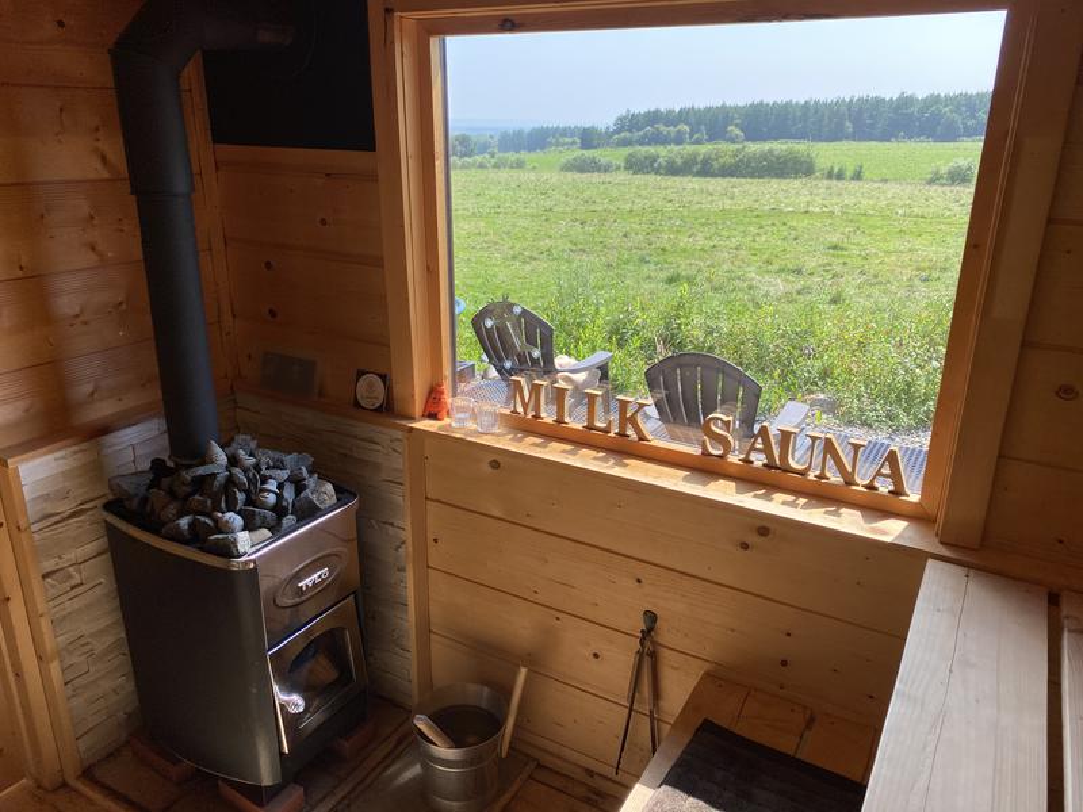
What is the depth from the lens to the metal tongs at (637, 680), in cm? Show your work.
Edge pixels: (648, 609), (619, 774)
Physical size across the line of sight: about 37.3 cm
Size in pixels = sqrt((648 - 619)^2 + (774 - 609)^2) = 168 px
Focal length: about 800 px
Depth = focal length * physical size / size in pixels = 800 * 37.3 / 168 = 177.6 cm
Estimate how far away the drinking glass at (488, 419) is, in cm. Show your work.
Edge pixels: (486, 400), (486, 433)
Physical size across the line of sight: about 7.9 cm
Size in pixels = 433 - 400 = 33 px
Depth = focal length * physical size / size in pixels = 800 * 7.9 / 33 = 191.5 cm
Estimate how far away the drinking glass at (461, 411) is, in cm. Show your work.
Edge pixels: (461, 395), (461, 428)
Physical size across the line of sight: about 8.2 cm
Size in pixels = 428 - 395 = 33 px
Depth = focal length * physical size / size in pixels = 800 * 8.2 / 33 = 198.8 cm
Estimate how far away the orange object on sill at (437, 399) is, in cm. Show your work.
Edge pixels: (436, 383), (436, 420)
Physical size across the line of sight: about 9.3 cm
Size in pixels = 420 - 383 = 37 px
Depth = focal length * physical size / size in pixels = 800 * 9.3 / 37 = 201.1 cm
